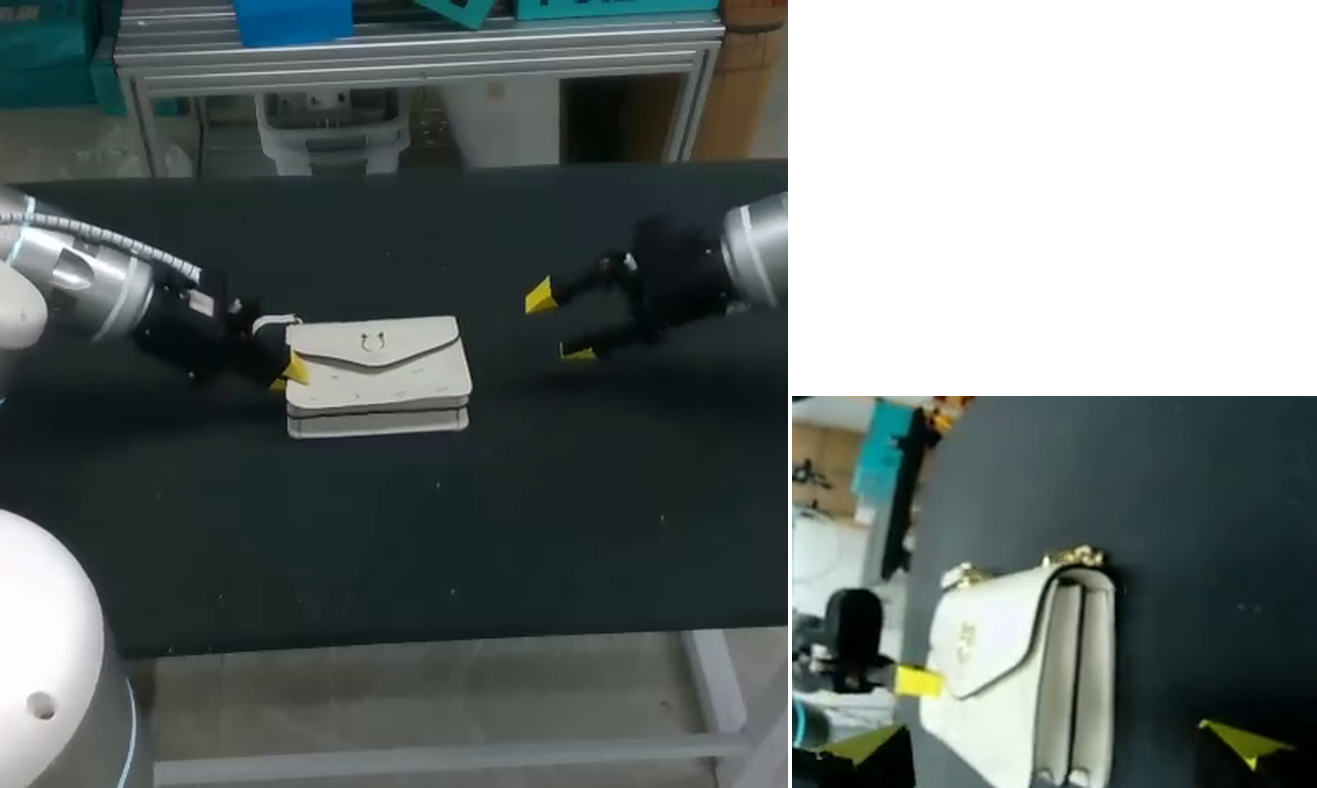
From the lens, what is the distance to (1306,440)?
5.43 inches

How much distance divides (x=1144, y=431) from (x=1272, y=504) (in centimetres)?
10.9

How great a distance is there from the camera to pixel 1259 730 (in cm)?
14.3

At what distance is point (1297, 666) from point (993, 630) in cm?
17.4

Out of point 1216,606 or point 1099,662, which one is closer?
point 1216,606

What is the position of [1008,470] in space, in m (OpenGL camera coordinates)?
(-0.050, 0.131, -0.416)

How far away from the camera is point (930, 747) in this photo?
0.53 metres

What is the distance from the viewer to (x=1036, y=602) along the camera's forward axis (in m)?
0.21

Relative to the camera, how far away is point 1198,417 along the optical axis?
194 millimetres

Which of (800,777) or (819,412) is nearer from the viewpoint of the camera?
(800,777)

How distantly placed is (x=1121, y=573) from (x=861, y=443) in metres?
3.35

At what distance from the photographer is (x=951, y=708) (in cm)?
30.2

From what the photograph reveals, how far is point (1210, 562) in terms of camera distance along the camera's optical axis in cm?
18.0

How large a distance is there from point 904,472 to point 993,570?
1.16 metres

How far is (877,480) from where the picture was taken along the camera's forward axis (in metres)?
1.41

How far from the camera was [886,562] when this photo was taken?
1354 mm

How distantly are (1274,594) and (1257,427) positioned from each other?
8.0cm

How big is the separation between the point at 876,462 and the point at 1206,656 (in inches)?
57.85

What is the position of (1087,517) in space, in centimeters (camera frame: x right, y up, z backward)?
(2.3, 5.2, -27.5)

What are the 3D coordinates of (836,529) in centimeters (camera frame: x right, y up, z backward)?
(-160.3, 45.5, -261.1)

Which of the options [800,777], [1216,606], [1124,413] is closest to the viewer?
[800,777]

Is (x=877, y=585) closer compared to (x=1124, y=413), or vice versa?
(x=1124, y=413)

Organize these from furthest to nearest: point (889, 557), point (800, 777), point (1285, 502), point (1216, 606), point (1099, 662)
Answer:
point (889, 557) > point (1099, 662) > point (1216, 606) > point (1285, 502) > point (800, 777)
